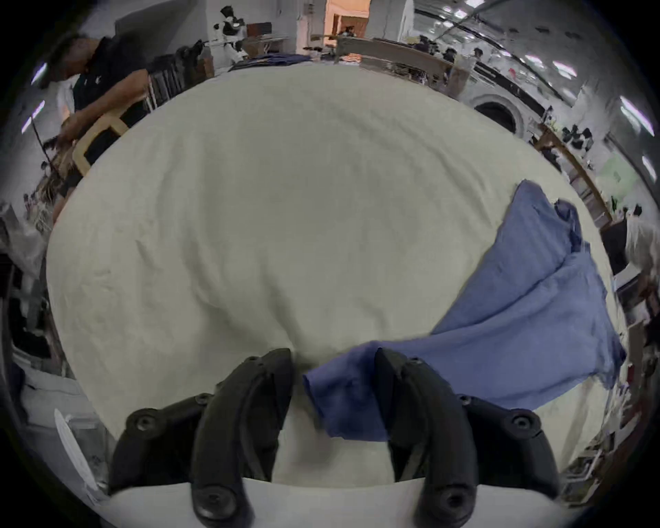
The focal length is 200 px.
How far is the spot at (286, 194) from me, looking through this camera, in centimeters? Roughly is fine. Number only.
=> 14
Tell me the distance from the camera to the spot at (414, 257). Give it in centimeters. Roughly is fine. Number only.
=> 13
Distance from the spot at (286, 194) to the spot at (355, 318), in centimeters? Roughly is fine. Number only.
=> 10
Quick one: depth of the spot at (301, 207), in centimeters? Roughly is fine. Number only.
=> 14
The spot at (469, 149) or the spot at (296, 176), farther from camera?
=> spot at (469, 149)
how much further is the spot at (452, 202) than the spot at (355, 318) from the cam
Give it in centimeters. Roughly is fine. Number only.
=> 5
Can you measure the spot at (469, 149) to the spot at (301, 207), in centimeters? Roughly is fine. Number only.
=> 30
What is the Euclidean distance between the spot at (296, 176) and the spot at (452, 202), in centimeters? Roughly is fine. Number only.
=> 15
